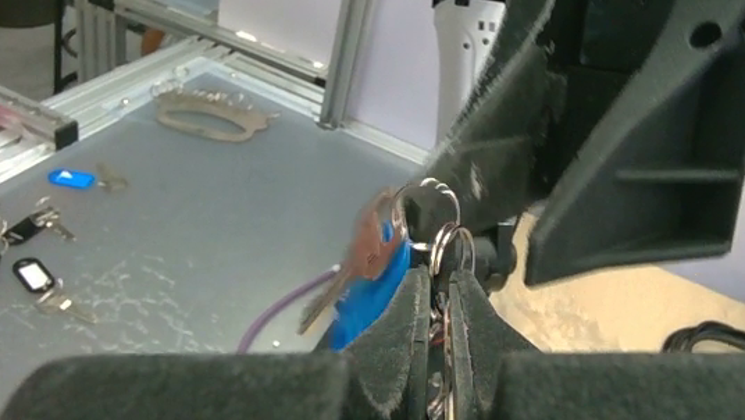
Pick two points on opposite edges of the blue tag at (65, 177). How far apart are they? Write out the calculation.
Actual size ≈ 5.0 cm
Endpoints: (49, 174), (95, 183)
Size in pixels = √((95 − 49)² + (183 − 174)²) = 47 px
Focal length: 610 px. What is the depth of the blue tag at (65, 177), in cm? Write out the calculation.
Distance = focal length × actual size / size in pixels = 610 × 5.0 / 47 = 64.9 cm
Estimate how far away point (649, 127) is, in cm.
15.9
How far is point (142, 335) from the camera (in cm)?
52.4
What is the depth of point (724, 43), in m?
0.161
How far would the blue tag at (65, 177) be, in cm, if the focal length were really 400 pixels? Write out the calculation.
Distance = focal length × actual size / size in pixels = 400 × 5.0 / 47 = 42.6 cm
